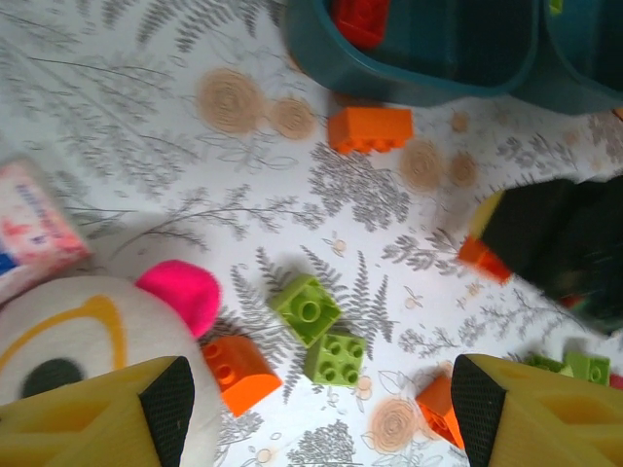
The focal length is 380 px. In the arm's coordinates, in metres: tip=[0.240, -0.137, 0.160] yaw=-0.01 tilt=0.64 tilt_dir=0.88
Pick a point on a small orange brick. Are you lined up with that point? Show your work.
Small orange brick: at (238, 373)
Where the gripper would land if lowered vertically: (216, 299)
Gap right in the picture ~ 0.005 m
Gap up in the picture ~ -0.034 m
Picture right, in the arm's axes = (cos(yaw), sin(yaw)) = (cos(-0.01), sin(-0.01)) = (1.000, -0.010)
Picture up, in the arm's axes = (-sin(yaw), cos(yaw)) = (0.010, 1.000)
Move = gap right * picture right + gap up * picture up = 0.005 * (1.000, -0.010) + (-0.034) * (0.010, 1.000) = (0.005, -0.034) m
New position = tip + move = (0.240, -0.137) + (0.005, -0.034) = (0.245, -0.171) m
Distance to move = sqrt(0.005**2 + (-0.034)**2) = 0.034 m
Lined up (within 0.02 m)? 0.034 >= 0.02, so no
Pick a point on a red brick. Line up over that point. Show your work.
Red brick: at (362, 17)
Where the gripper would land if lowered vertically: (216, 299)
Gap right in the picture ~ 0.088 m
Gap up in the picture ~ 0.178 m
Picture right, in the arm's axes = (cos(yaw), sin(yaw)) = (cos(-0.01), sin(-0.01)) = (1.000, -0.010)
Picture up, in the arm's axes = (-sin(yaw), cos(yaw)) = (0.010, 1.000)
Move = gap right * picture right + gap up * picture up = 0.088 * (1.000, -0.010) + 0.178 * (0.010, 1.000) = (0.090, 0.177) m
New position = tip + move = (0.240, -0.137) + (0.090, 0.177) = (0.330, 0.040) m
Distance to move = sqrt(0.090**2 + 0.177**2) = 0.199 m
Lined up before the move (within 0.02 m)? 0.199 >= 0.02, so no
